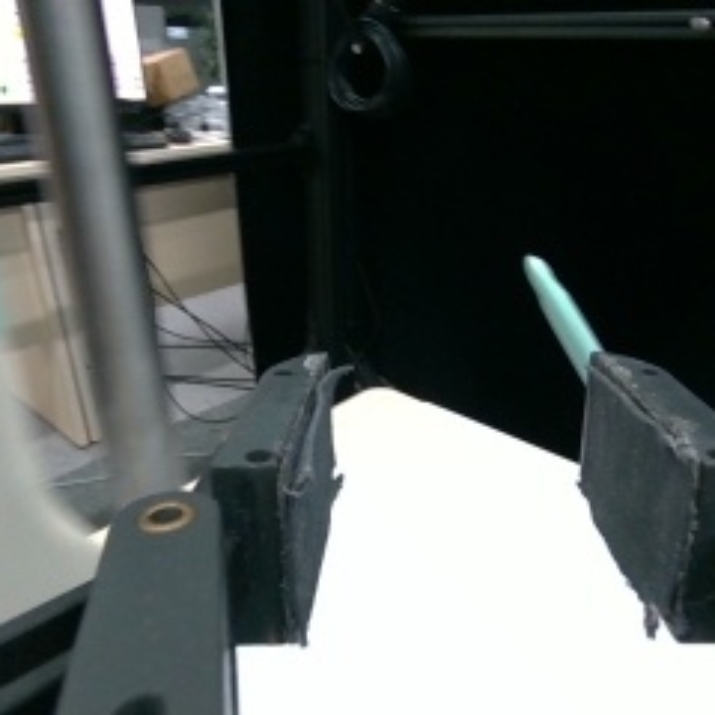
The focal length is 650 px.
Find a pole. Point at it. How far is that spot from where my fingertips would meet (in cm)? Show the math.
Where the fingertips would meet: pixel (462, 400), depth ~ 11.4 cm
Pole: pixel (96, 251), depth ~ 14.4 cm
Ahead = object depth - fingertip depth = 14.4 - 11.4 = 3.0 cm
Right of the fingertips ~ -7.9 cm
Down from the fingertips ~ -3.1 cm
Distance = sqrt(ahead**2 + right**2 + down**2) = sqrt(3.0**2 + (-7.9)**2 + (-3.1)**2) = 9.0 cm
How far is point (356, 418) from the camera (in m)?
0.67
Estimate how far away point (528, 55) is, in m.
1.16
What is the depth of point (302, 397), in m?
0.09
